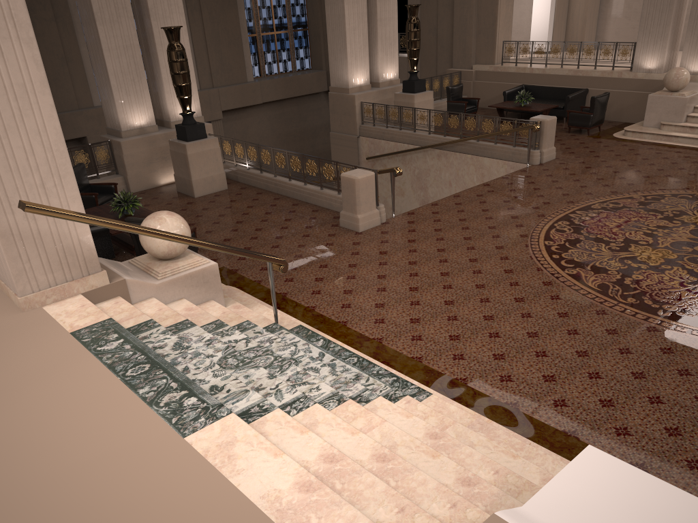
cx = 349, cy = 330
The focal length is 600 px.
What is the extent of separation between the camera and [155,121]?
11.7m

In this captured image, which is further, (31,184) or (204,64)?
(204,64)

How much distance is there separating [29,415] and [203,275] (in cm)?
260

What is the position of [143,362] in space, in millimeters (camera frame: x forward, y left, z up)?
(4159, 1423, -224)

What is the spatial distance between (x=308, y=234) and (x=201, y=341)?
438cm

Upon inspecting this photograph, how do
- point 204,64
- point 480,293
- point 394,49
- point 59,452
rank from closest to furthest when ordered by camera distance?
point 59,452, point 480,293, point 394,49, point 204,64

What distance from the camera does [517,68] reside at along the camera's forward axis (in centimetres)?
1616

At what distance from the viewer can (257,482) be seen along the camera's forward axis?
3.07 m

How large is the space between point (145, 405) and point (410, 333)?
3.18 metres

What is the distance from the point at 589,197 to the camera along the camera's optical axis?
9.73 metres

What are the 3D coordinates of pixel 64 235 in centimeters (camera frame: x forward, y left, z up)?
(501, 238, 79)

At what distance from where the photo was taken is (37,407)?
3.76 m

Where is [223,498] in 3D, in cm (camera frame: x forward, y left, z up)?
(298, 62, -84)

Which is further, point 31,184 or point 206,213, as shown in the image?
point 206,213

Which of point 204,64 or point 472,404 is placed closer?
point 472,404

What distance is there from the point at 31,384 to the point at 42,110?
7.02 ft

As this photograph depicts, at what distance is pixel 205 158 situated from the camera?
35.8 ft

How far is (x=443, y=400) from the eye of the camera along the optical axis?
494cm

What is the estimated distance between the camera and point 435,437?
13.4 feet

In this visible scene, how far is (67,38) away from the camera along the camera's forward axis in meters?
16.1

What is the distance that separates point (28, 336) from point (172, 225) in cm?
180

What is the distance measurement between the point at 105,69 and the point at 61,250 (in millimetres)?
7342

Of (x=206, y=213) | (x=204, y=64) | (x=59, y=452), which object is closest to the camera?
(x=59, y=452)
